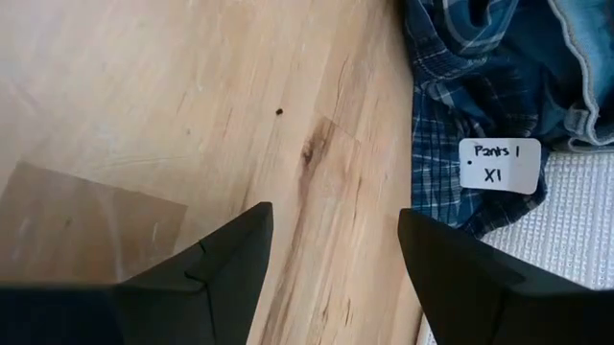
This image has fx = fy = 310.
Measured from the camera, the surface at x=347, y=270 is 178 millimetres away.
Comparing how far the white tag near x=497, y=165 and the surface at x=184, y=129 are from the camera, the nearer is the surface at x=184, y=129.
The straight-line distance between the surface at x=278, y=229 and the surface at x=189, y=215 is 43 millimetres.
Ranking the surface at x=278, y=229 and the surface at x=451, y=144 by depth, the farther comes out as the surface at x=451, y=144.
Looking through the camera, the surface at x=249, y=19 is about 120 millimetres away.
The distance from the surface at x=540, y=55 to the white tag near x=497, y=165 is 68 millimetres.
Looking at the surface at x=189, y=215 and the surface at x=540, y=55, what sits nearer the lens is the surface at x=189, y=215.
